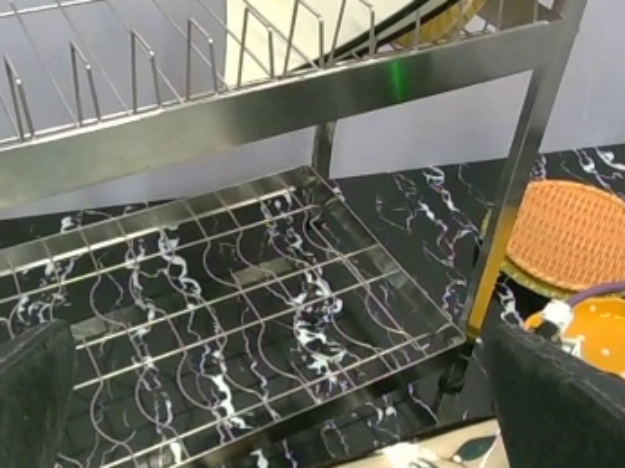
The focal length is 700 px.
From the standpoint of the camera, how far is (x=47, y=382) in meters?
0.128

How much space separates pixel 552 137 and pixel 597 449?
913 mm

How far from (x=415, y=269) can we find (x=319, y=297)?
0.118 metres

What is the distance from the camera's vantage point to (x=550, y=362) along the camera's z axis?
0.119 metres

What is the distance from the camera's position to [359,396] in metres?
0.575

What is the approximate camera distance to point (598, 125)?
964mm

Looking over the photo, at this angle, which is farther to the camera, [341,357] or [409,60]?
[341,357]

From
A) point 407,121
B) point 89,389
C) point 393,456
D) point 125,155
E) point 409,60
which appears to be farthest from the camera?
point 407,121

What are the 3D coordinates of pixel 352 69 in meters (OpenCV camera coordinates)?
(0.020, -0.083, 0.359)

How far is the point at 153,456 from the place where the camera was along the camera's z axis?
0.587 meters

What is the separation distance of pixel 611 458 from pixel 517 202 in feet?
1.465

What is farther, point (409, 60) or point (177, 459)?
point (177, 459)

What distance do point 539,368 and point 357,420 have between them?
1.730ft

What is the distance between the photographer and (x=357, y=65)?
360mm

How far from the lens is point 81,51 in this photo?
0.685 m

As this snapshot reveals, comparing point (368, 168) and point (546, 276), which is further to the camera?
point (368, 168)

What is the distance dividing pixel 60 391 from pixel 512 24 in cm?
39.2

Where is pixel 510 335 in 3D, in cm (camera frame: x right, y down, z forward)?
(3.9, 2.0, 13.9)

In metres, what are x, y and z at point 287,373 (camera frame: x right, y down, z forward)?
(-0.024, 0.132, 0.662)

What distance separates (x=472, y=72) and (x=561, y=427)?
12.73 inches

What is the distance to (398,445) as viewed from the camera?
56.0 cm

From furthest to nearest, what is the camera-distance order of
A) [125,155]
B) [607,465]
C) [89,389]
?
1. [89,389]
2. [125,155]
3. [607,465]

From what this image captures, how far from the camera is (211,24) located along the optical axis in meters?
0.704
